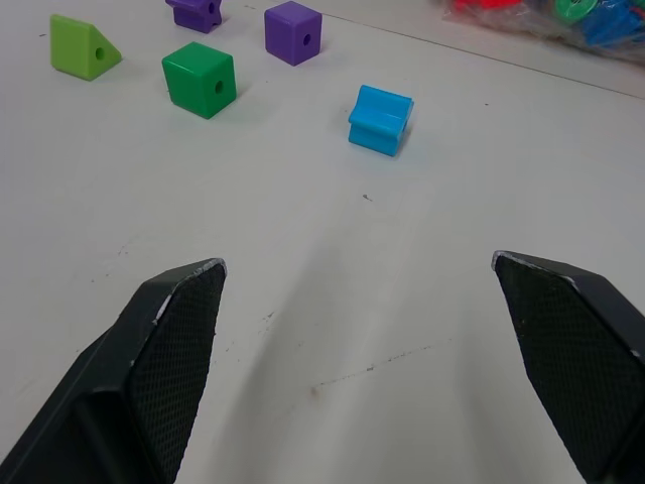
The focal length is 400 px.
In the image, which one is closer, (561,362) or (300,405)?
(561,362)

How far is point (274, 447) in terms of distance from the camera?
0.134 meters

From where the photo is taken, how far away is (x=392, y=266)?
0.187m

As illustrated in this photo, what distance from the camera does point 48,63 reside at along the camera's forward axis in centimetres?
27.9

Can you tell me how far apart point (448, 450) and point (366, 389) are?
34 millimetres

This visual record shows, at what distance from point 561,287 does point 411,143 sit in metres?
0.194

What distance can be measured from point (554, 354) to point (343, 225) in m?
0.134

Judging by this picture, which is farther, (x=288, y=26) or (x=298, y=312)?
(x=288, y=26)

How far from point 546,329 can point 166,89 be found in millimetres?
274

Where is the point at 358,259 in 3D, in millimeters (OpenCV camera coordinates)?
(17, 10, 189)

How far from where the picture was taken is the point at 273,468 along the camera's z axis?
13.0cm

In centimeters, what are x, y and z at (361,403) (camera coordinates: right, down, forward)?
(1.5, 6.1, 14.6)

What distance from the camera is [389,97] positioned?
0.728 ft

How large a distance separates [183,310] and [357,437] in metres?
0.094

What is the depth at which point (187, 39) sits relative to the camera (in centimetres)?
31.7

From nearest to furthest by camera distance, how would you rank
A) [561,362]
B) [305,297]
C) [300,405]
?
[561,362] < [300,405] < [305,297]

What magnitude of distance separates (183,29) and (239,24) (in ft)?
0.154

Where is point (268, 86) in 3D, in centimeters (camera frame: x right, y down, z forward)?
(-3.8, -11.0, 28.5)

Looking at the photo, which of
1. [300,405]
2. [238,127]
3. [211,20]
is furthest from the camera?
[211,20]

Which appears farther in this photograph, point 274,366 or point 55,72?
point 55,72

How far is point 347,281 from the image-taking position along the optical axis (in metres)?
0.180

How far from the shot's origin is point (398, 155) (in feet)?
0.807

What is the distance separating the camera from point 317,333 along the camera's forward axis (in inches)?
6.41
